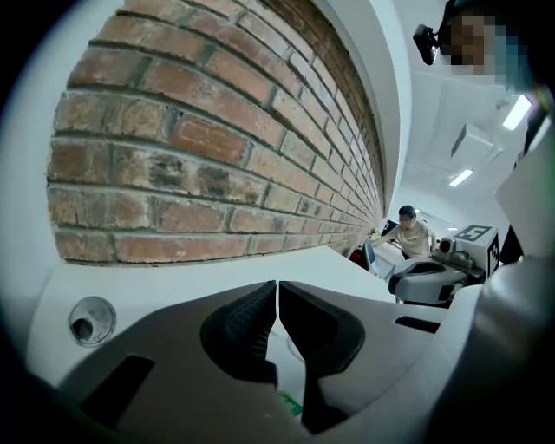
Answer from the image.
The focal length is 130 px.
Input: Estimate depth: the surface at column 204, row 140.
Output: I'd say 152 mm.
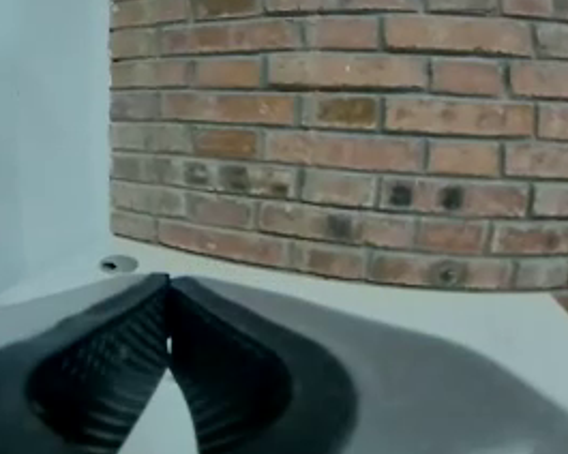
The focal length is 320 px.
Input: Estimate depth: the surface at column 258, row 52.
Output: I'd say 466 mm.
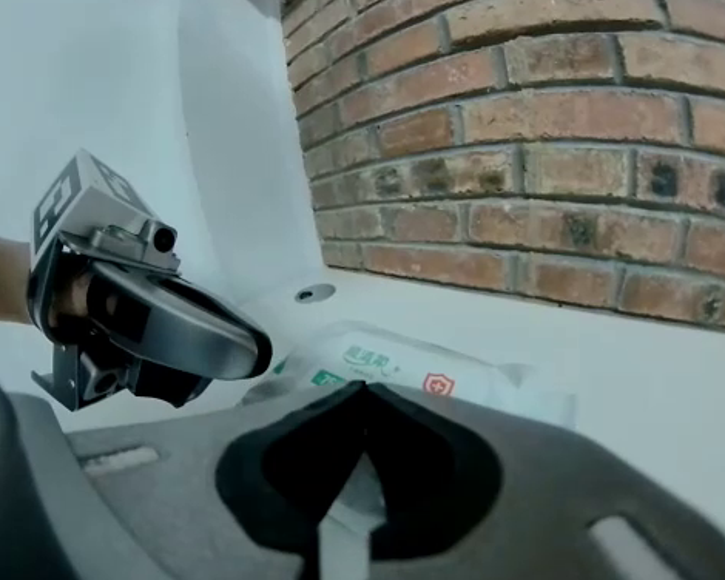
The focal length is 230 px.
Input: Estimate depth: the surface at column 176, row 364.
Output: I'd say 90 mm.
